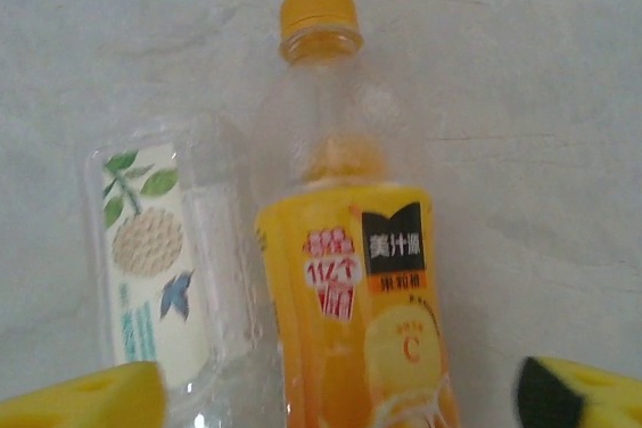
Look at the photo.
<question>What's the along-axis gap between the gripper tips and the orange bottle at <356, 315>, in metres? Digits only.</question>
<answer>0.034</answer>
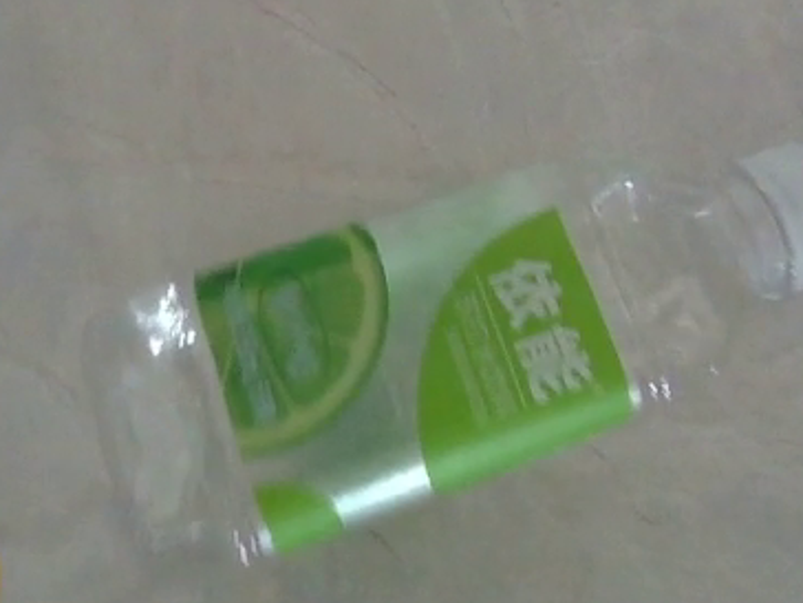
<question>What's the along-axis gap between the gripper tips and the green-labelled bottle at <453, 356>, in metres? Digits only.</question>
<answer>0.063</answer>
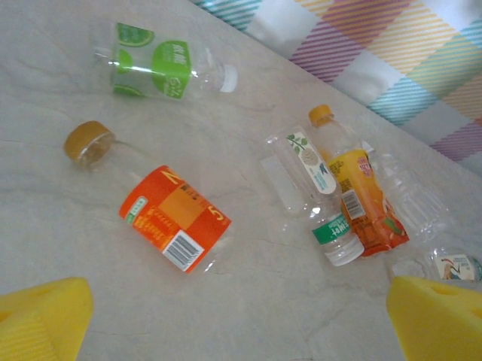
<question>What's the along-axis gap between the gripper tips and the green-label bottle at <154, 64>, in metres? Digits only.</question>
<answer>0.242</answer>
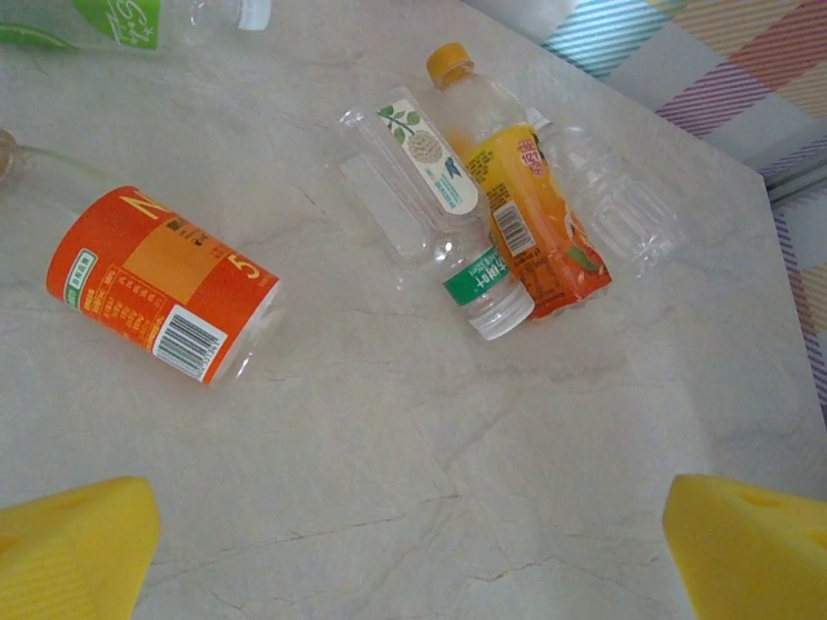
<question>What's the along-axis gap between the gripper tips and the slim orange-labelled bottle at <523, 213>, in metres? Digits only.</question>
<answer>0.261</answer>
